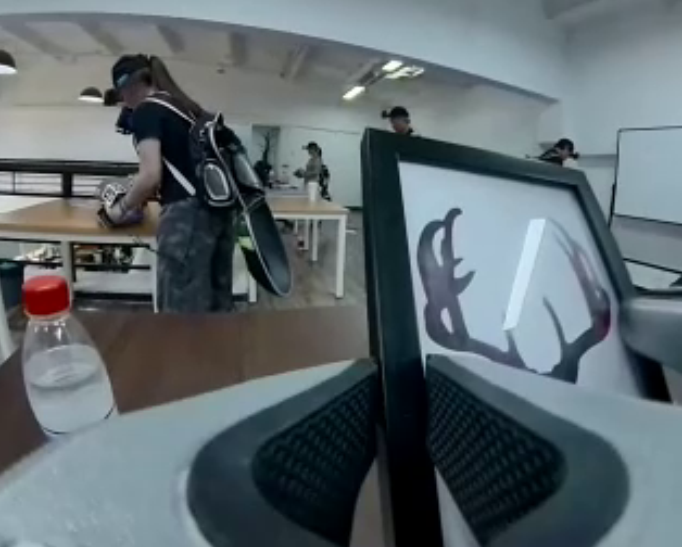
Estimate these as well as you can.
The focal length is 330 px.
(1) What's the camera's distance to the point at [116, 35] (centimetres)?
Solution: Somewhere near 328.3 centimetres.
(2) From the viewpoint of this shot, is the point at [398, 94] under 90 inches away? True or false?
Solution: False.
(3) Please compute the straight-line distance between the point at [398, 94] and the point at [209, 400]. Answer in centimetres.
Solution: 598.1 centimetres
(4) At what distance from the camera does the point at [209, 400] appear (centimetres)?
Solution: Approximately 8.8 centimetres.
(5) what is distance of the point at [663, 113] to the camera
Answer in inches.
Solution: That's 76.1 inches.
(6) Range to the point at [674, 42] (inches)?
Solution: The point at [674, 42] sits about 62.5 inches away.
